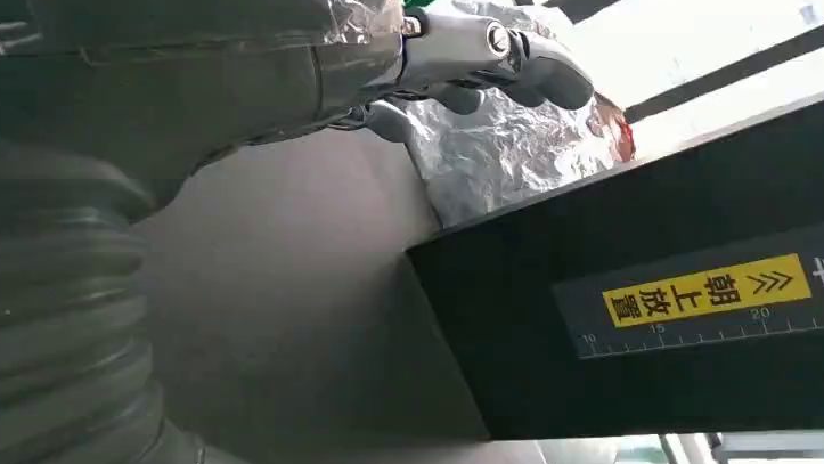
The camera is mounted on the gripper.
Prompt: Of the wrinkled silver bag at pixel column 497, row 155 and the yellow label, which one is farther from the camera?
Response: wrinkled silver bag

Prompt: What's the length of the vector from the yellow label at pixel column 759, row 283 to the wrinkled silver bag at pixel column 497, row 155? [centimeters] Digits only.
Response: 20.0

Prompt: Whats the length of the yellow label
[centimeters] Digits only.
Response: 8.5

